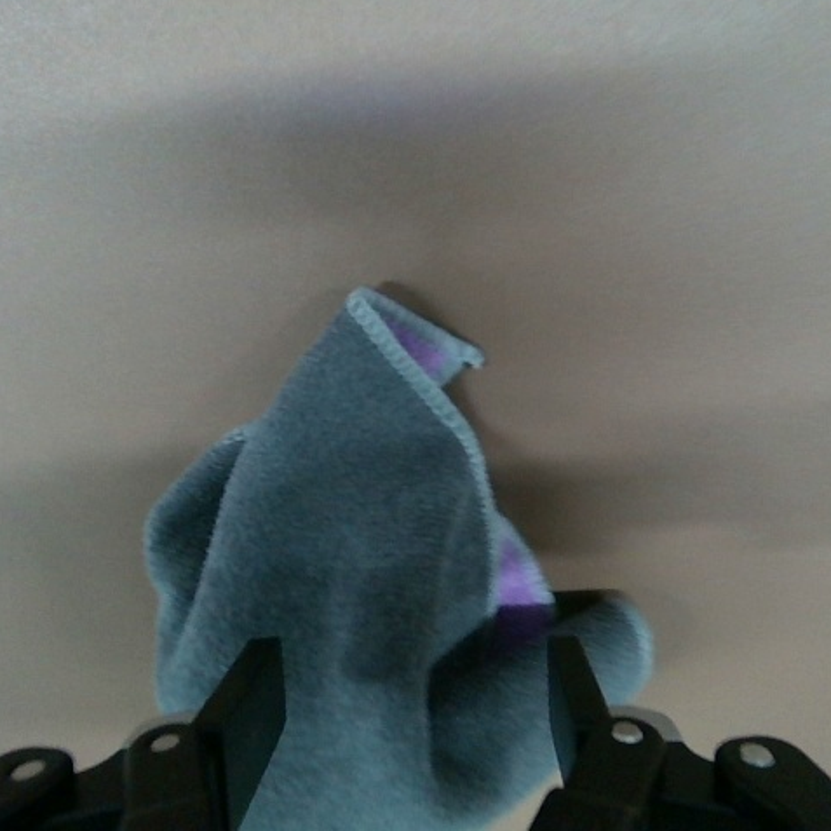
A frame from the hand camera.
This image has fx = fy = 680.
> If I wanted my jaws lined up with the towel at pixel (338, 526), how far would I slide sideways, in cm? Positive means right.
-2
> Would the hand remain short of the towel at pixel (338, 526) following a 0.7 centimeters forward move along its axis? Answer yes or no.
Yes
